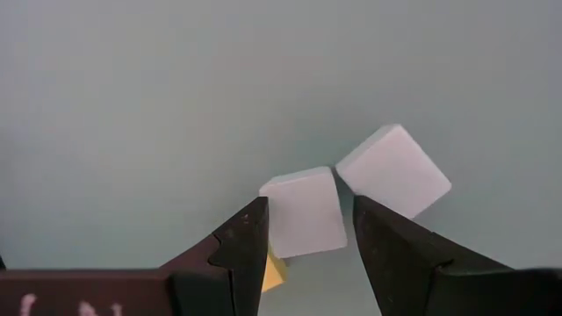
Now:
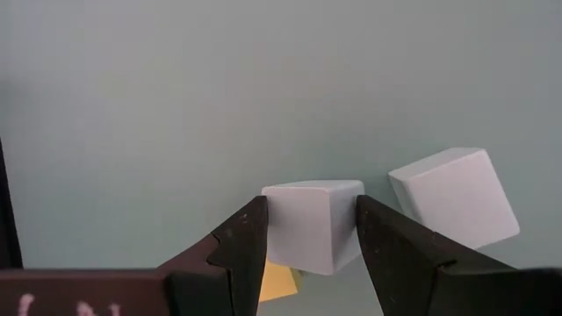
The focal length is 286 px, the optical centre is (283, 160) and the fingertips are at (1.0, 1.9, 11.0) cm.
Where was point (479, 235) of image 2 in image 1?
[417, 198]
